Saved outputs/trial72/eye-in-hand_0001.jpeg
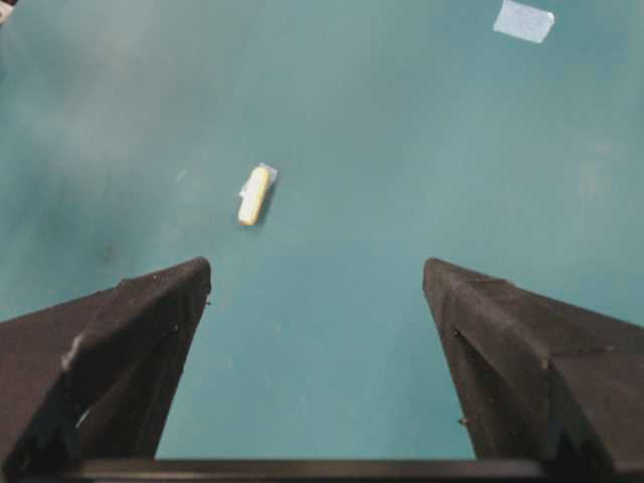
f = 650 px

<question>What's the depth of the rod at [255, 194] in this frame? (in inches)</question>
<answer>11.3</answer>
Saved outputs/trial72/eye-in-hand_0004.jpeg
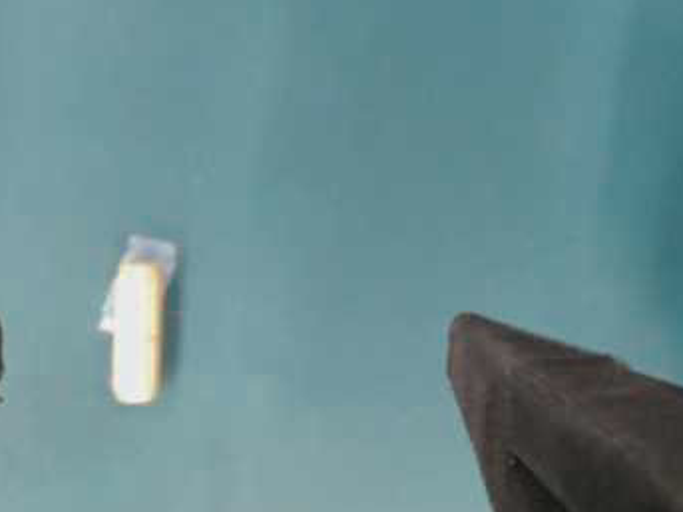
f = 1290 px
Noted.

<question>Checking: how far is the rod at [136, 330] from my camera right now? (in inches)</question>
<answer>9.1</answer>
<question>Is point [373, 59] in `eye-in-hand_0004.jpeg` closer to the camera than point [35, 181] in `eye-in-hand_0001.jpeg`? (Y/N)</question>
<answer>Y.</answer>
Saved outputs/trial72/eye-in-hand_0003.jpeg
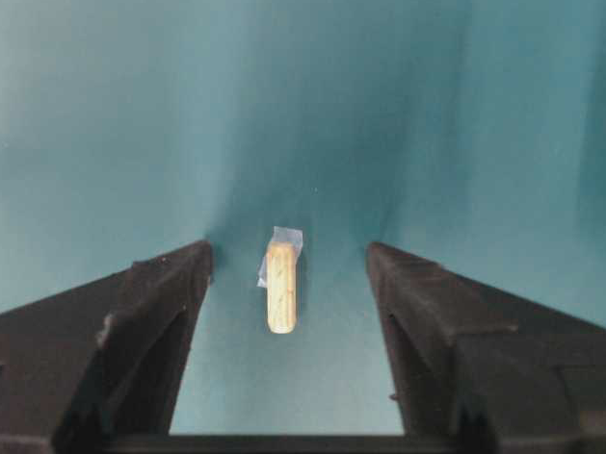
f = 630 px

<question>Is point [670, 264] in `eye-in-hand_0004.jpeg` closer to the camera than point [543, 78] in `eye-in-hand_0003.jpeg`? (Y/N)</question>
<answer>N.</answer>
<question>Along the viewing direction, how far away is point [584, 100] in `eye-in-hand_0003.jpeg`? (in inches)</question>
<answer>6.9</answer>
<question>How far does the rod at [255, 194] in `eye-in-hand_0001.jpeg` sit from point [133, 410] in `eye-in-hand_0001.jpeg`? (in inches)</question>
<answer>7.0</answer>
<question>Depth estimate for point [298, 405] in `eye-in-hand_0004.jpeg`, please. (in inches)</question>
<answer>9.6</answer>
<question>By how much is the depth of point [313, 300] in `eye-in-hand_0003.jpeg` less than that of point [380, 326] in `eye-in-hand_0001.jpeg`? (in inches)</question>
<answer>4.1</answer>
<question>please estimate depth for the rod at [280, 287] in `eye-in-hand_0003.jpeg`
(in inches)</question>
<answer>7.0</answer>
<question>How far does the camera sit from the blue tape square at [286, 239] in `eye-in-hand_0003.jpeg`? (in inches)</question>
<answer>7.1</answer>
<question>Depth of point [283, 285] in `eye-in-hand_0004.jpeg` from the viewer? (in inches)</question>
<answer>9.4</answer>
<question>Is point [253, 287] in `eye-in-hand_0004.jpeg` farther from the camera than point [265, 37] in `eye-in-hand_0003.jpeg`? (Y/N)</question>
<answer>Y.</answer>
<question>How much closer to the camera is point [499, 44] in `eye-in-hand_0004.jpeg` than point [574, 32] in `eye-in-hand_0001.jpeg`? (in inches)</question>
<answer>3.2</answer>
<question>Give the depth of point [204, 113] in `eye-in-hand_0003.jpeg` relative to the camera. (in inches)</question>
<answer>6.8</answer>
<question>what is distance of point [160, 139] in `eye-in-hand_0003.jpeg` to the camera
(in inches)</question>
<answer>6.8</answer>
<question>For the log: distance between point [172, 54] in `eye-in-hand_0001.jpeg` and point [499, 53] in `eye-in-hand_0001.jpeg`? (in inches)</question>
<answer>6.1</answer>
